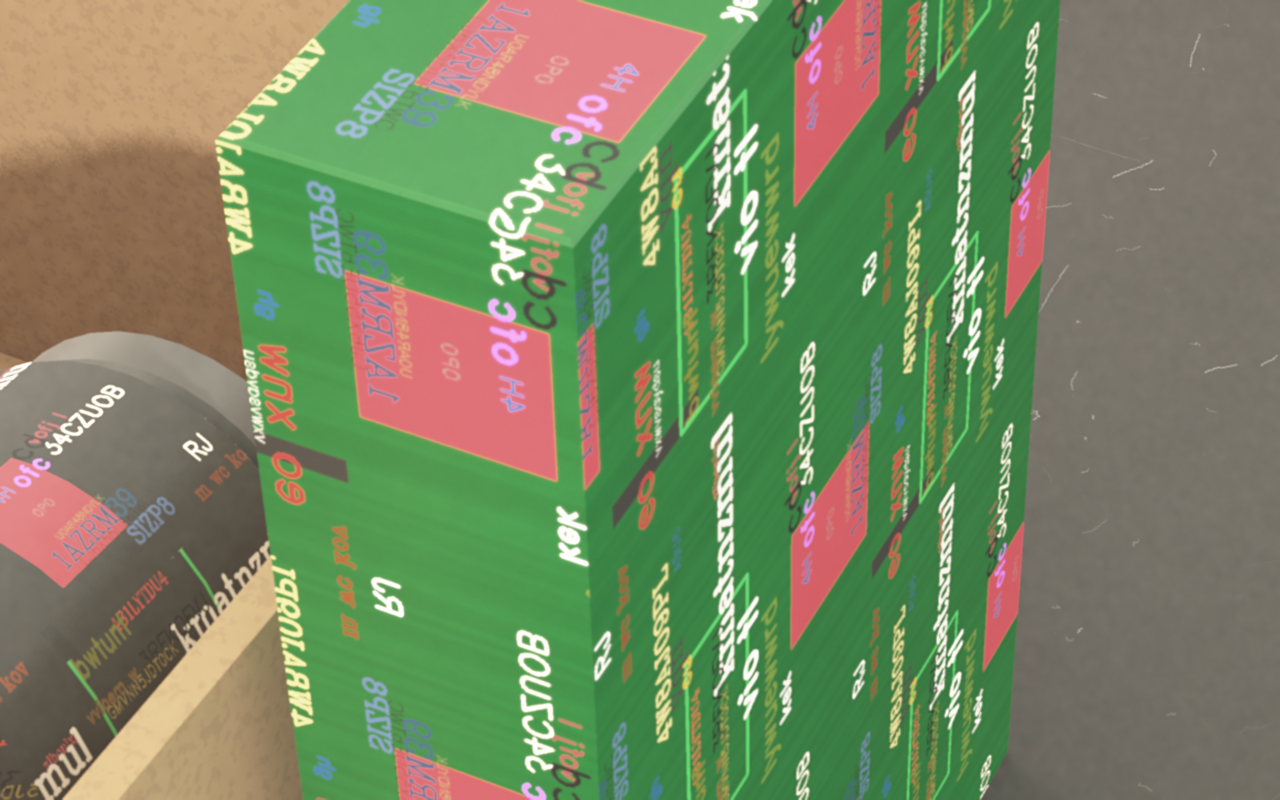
Question: Check whether the distance from the camera to point (873, 68) exceeds 100 centimetres.
Answer: No

Question: How far is point (1, 52) from me, looking through this camera in centimetres? Number only.
Answer: 77.7

Question: Roughly how much farther back than point (212, 597) is point (1111, 193) in centimetres? Number only.
Answer: 27.0

Question: Measure how far point (1, 52) and point (873, 68) are from each other. I need it in centimetres. Number only.
Answer: 30.8

